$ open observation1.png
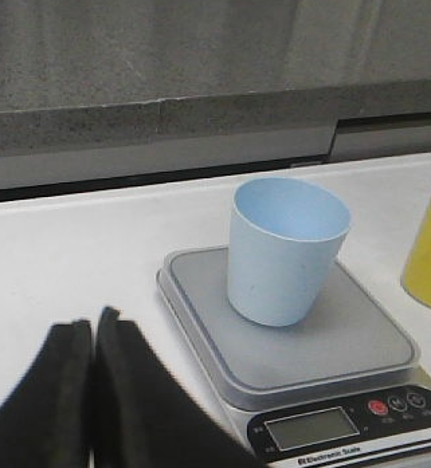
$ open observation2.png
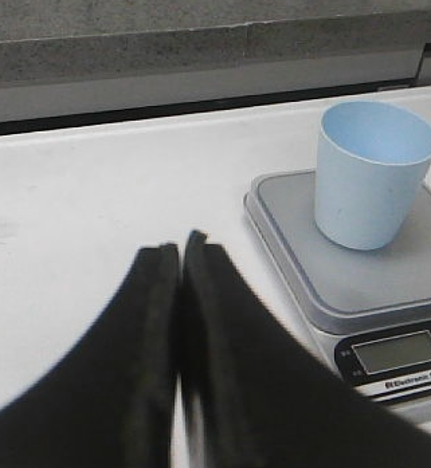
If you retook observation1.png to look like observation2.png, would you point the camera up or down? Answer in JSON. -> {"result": "down"}
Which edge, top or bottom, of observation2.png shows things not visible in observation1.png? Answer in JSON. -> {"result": "bottom"}
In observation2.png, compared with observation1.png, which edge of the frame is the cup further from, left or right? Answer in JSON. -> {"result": "left"}
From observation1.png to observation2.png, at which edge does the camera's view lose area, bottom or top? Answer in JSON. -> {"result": "top"}
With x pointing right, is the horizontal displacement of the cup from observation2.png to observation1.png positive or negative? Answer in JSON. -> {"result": "negative"}
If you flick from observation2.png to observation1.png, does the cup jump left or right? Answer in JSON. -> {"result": "left"}
